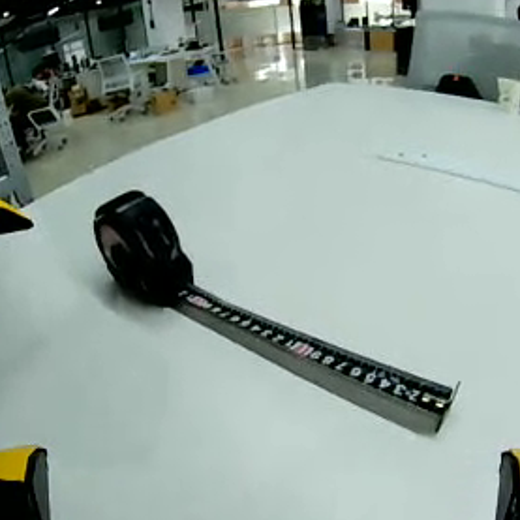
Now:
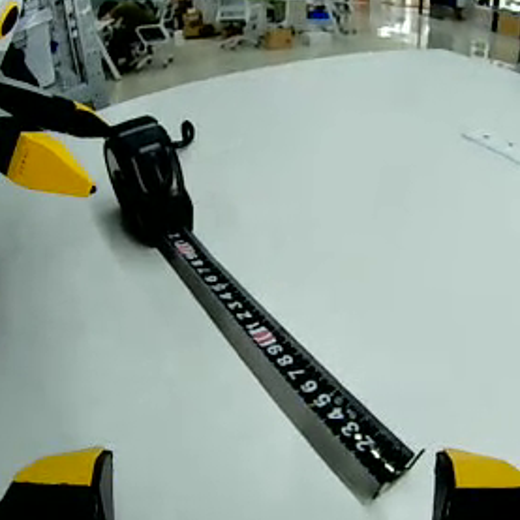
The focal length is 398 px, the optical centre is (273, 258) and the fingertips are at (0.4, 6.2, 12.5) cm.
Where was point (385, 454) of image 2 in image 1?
[433, 396]
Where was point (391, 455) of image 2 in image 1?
[436, 395]
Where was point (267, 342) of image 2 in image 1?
[307, 352]
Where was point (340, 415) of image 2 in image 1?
[388, 383]
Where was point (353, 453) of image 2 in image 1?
[410, 403]
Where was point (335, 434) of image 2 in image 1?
[391, 396]
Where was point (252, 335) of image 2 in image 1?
[293, 351]
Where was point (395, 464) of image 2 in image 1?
[442, 400]
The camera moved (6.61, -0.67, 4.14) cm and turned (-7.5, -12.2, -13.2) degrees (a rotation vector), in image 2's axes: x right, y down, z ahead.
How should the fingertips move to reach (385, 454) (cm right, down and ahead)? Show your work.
Same point in image 1: (433, 396)
Lens distortion: noticeable, but triangulation still works here
Corrected for the turn = (433, 396) rotated by (7.5, 12.2, 13.2) degrees = (498, 396)
Shift in x = 498 - 385 = 113 px
Pixels from centre = 498 - 273 = 225 px
Depth = (focal length * move right - pixels from centre * move ahead) / shift = (398 * 6.61 - 225 * 4.14) / 113 = (2630.78 - 931.5) / 113 = 1699.28 / 113 = 15.0 cm
Right of the camera ~ 4.8 cm
Down from the camera ~ 8.4 cm
From the fingertips = (right, down, depth) - fingertips = (4.8, 8.4, 15.0) - (0.4, 6.2, 12.5) = (4.4, 2.2, 2.5) cm
Is that point where the fingertips would close? no
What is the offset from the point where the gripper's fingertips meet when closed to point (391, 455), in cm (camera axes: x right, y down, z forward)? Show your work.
Same point in image 1: (436, 395)
Lens distortion: noticeable, but triangulation still works here
Corrected for the turn = (436, 395) rotated by (7.5, 12.2, 13.2) degrees = (501, 396)
Shift in x = 501 - 391 = 110 px
Pixels from centre = 501 - 273 = 228 px
Depth = (focal length * move right - pixels from centre * move ahead) / shift = (398 * 6.61 - 228 * 4.14) / 110 = (2630.78 - 943.92) / 110 = 1686.86 / 110 = 15.3 cm
Right of the camera ~ 5.2 cm
Down from the camera ~ 8.6 cm
From the fingertips = (right, down, depth) - fingertips = (5.2, 8.6, 15.3) - (0.4, 6.2, 12.5) = (4.8, 2.4, 2.8) cm
Is that point where the fingertips would close? no
